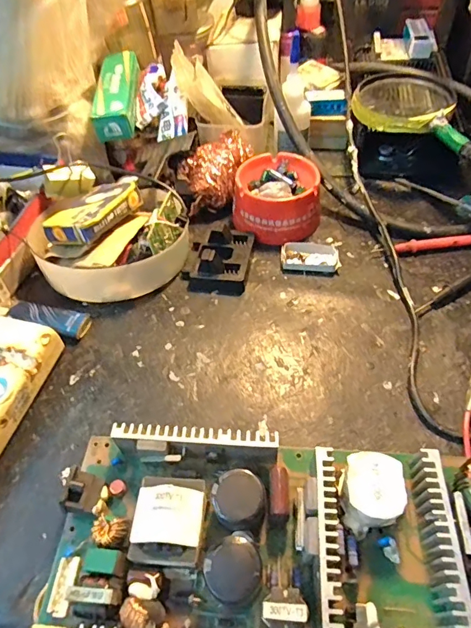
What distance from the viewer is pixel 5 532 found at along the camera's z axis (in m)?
0.258

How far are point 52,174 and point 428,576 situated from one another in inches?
15.98

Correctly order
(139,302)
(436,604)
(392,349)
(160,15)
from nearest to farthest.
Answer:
1. (436,604)
2. (392,349)
3. (139,302)
4. (160,15)

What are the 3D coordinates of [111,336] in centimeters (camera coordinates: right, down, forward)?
(-10.0, 1.8, 34.5)

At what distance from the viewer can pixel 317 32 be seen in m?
0.494

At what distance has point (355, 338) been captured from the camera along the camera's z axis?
0.338 m

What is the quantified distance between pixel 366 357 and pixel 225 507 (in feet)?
0.521

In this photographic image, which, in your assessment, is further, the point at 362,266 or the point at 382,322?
the point at 362,266

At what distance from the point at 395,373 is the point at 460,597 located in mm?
145

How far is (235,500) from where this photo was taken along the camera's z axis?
234 mm

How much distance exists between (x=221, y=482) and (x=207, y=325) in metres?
0.138

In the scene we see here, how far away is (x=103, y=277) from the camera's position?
0.345 metres

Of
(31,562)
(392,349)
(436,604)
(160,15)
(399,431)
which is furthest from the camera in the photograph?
(160,15)

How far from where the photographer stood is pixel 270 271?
15.30 inches

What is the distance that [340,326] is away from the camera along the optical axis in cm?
34.4

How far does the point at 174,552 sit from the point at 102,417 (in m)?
0.112

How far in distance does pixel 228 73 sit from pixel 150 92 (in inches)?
4.59

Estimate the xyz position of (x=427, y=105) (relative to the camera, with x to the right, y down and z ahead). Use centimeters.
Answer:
(19.1, -20.7, 42.7)

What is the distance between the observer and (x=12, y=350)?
11.94 inches

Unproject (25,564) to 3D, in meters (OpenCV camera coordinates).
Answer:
(-0.122, 0.145, 0.248)

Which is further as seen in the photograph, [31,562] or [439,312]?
[439,312]

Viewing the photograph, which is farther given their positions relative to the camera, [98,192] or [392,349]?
[98,192]

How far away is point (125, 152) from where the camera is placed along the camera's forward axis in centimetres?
47.3
